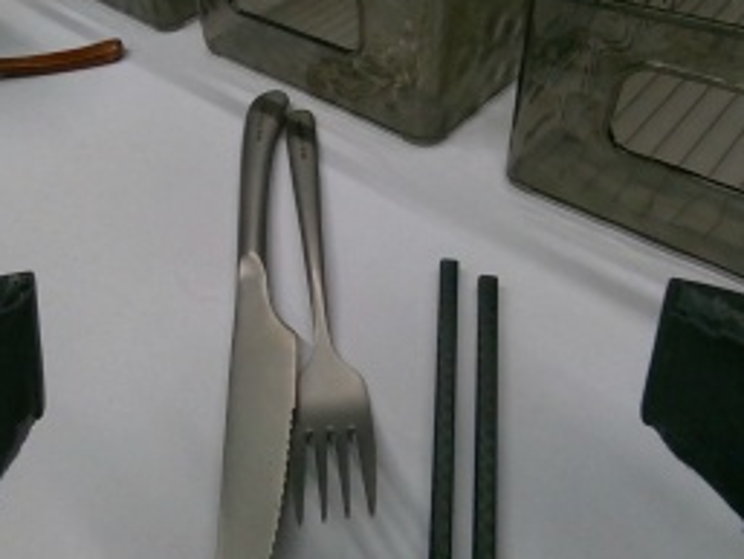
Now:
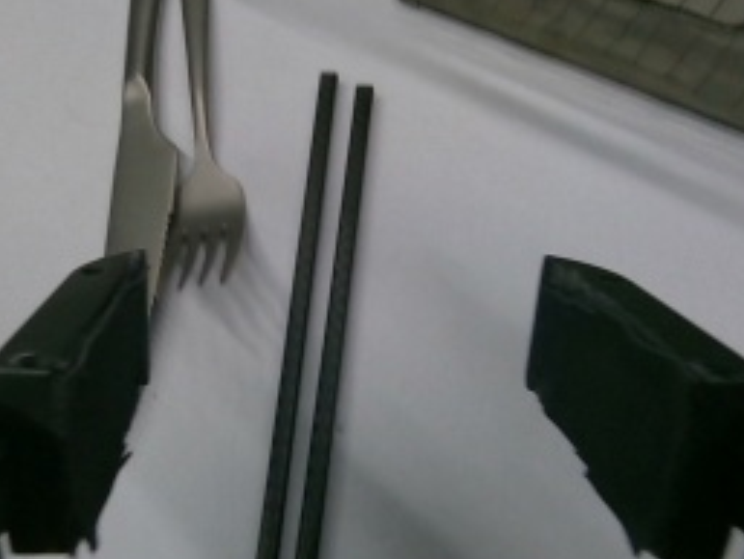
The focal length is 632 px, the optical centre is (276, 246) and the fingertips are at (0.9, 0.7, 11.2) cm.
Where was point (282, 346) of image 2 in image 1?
out of view
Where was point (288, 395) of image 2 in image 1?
out of view
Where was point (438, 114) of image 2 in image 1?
[569, 311]
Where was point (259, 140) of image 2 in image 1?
[379, 329]
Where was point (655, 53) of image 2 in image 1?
out of view
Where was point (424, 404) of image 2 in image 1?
out of view
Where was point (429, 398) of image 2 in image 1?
out of view
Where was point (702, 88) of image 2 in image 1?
out of view
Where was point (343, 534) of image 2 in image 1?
out of view
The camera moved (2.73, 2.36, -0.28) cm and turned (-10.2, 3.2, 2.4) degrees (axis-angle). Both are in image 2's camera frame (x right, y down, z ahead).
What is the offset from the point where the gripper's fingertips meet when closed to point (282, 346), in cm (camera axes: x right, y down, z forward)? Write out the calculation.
In image 1: out of view, so can't triangulate
Depth ~ 16.3 cm
Right of the camera = (x - centre x) * depth / focal length = (282 - 276) * 16.3 / 632 = 0.2 cm
Down from the camera = (y - centre y) * depth / focal length = (346 - 246) * 16.3 / 632 = 2.6 cm
Offset = (right, down, depth) - fingertips = (0.2, 2.6, 16.3) - (0.9, 0.7, 11.2) = (-0.7, 1.9, 5.1) cm
Between the fingers? no
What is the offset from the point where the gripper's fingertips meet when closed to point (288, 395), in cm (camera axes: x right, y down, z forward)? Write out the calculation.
In image 1: out of view, so can't triangulate
Depth ~ 15.4 cm
Right of the camera = (x - centre x) * depth / focal length = (288 - 276) * 15.4 / 632 = 0.3 cm
Down from the camera = (y - centre y) * depth / focal length = (395 - 246) * 15.4 / 632 = 3.6 cm
Offset = (right, down, depth) - fingertips = (0.3, 3.6, 15.4) - (0.9, 0.7, 11.2) = (-0.6, 2.9, 4.2) cm
Between the fingers? no
